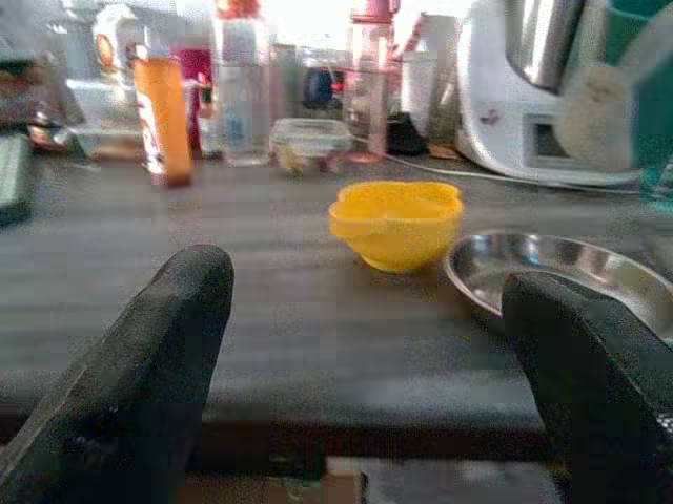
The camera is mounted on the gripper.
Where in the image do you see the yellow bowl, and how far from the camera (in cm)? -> (396, 223), 31 centimeters
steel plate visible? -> Yes
